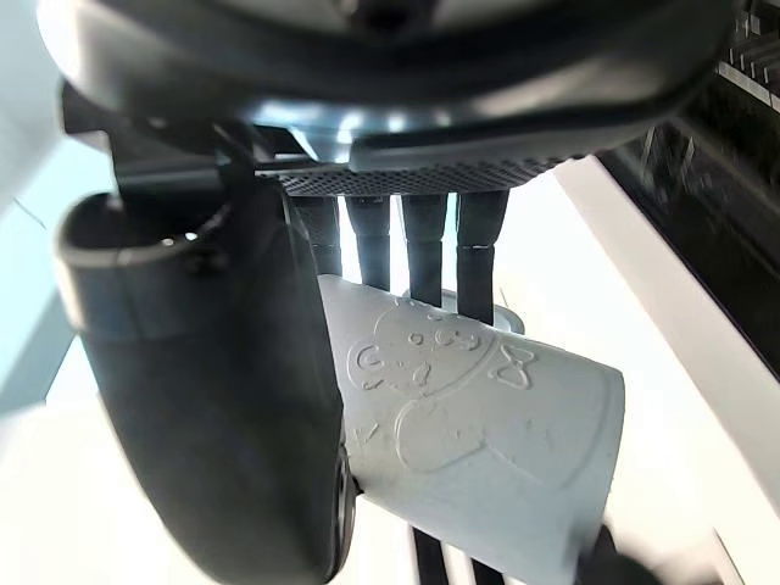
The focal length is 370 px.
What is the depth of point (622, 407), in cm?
8.4
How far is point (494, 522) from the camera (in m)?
0.08
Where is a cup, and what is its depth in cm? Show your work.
Location: (488, 439)
Endpoints: (418, 528), (487, 326)
Size in the image = √((487 − 418)² + (528 − 326)²) = 213 px
Physical size ≈ 5.2 cm
Distance = focal length × physical size ÷ size in the image = 370 × 5.2 ÷ 213 = 9.0 cm
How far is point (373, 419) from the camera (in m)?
0.09
